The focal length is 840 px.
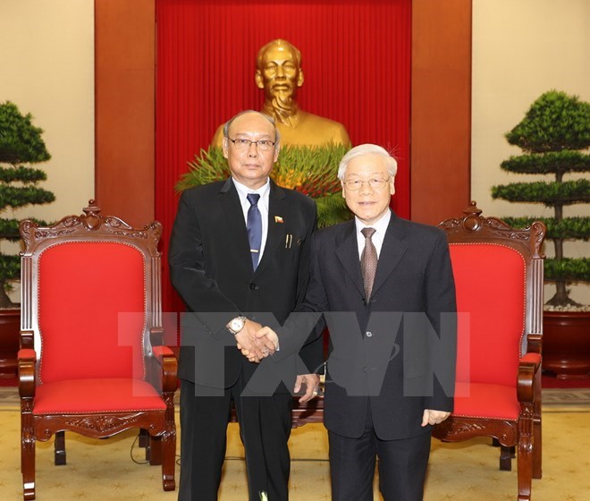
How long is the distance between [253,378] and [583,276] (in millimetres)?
3783

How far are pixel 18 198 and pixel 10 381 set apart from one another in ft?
3.96

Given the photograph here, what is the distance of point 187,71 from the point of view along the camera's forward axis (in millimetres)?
5902

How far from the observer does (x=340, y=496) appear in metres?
2.13

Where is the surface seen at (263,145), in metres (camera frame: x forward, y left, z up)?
(2.42, 0.09, 0.30)

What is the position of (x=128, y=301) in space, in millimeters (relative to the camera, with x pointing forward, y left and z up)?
(3686, 731, -221)

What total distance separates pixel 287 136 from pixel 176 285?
3207mm

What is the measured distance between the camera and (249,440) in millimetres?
2396

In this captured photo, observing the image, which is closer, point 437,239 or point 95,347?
point 437,239

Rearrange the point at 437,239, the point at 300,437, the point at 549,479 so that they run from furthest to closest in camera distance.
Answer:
the point at 300,437 → the point at 549,479 → the point at 437,239

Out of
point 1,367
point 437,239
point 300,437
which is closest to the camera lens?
point 437,239

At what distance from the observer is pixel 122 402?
10.7 ft

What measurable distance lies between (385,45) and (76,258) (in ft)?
10.3

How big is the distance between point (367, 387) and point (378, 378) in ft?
0.12

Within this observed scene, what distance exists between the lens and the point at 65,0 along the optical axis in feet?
19.2

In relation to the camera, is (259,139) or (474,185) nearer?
(259,139)

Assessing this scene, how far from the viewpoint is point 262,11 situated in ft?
19.3

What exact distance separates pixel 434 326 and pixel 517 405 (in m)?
1.24

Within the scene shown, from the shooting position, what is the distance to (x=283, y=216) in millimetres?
2467

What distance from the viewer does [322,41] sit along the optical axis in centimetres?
593

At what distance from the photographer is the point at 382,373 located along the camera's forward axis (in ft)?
6.95

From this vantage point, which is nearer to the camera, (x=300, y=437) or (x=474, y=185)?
(x=300, y=437)

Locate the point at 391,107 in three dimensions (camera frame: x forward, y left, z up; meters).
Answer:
(5.97, -0.68, 1.01)
